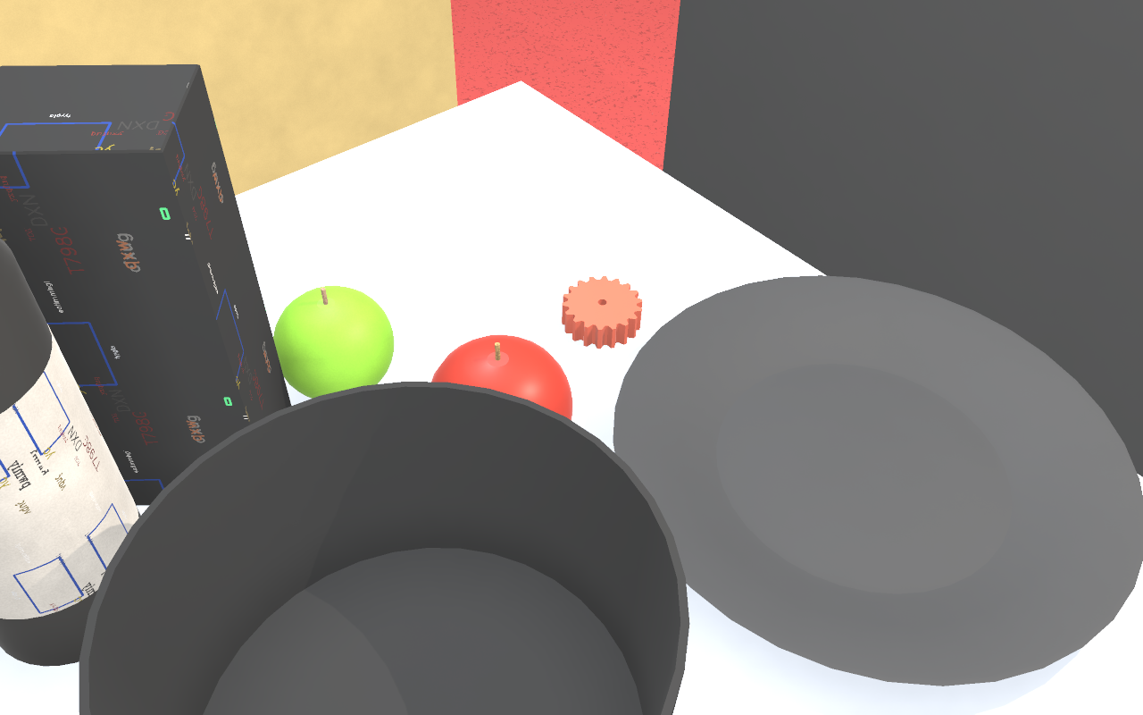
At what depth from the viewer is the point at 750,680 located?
0.434 metres

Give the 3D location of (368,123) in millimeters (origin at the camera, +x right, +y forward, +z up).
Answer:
(-180, 865, 207)

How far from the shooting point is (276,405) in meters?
0.505

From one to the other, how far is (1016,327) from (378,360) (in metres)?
0.523

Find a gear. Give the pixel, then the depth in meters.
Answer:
(601, 312), 0.580 meters

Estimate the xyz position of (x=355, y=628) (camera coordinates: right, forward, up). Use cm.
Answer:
(-9.8, 44.3, -12.3)

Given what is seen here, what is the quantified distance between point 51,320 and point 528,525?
220mm

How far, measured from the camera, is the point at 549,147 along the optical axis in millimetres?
733

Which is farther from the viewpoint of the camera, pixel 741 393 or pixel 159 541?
pixel 741 393

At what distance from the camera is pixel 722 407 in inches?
21.37

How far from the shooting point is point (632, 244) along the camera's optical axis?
652mm

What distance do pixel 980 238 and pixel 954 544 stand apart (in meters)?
0.361

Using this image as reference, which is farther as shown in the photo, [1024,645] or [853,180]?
[853,180]

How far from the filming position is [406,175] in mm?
702

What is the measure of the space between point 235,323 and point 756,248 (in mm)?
354

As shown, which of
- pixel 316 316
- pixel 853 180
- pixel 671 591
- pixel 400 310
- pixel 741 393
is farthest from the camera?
pixel 853 180

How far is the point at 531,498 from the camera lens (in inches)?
16.98

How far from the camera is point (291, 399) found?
54.6 cm
